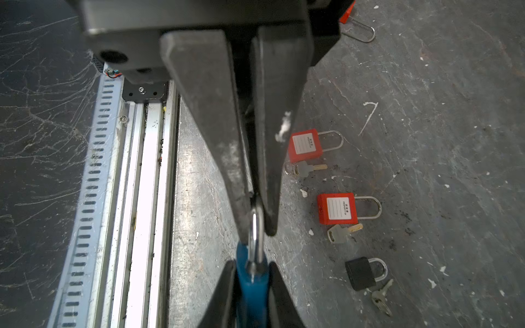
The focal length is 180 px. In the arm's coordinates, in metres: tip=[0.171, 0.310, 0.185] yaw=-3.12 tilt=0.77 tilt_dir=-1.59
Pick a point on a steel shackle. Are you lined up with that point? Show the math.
Steel shackle: at (256, 224)
Going straight down, the gripper lands at: (248, 269)
Gap right in the picture ≈ 0.002 m
Gap up in the picture ≈ 0.021 m
Picture right, in the arm's axes = (cos(yaw), sin(yaw)) = (cos(-3.12), sin(-3.12)) = (-1.000, -0.022)
Picture up, in the arm's axes = (-sin(yaw), cos(yaw)) = (0.022, -1.000)
Move = gap right × picture right + gap up × picture up = 0.002 × (-1.000, -0.022) + 0.021 × (0.022, -1.000) = (-0.002, -0.021) m
New position = tip + move = (0.171, 0.310) + (-0.002, -0.021) = (0.169, 0.289) m
Length of the move = √((-0.002)² + (-0.021)²) = 0.021 m
Lined up (within 0.02 m)? 0.021 ≥ 0.02, so no
